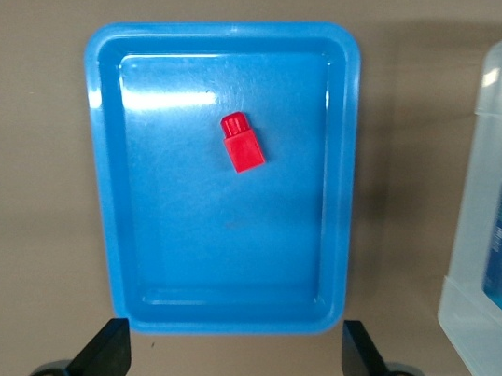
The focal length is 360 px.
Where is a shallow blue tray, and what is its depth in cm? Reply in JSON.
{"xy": [216, 249], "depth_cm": 42.3}
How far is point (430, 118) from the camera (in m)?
0.386
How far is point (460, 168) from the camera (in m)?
0.401
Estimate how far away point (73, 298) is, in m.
0.439
